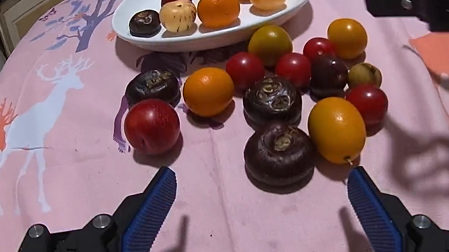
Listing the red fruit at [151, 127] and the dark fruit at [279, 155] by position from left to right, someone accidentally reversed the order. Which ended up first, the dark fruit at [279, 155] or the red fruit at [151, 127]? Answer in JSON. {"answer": "the dark fruit"}
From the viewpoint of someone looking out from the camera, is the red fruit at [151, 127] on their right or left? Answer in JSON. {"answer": "left"}
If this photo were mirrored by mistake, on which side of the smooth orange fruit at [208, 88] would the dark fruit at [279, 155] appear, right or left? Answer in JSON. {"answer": "left"}
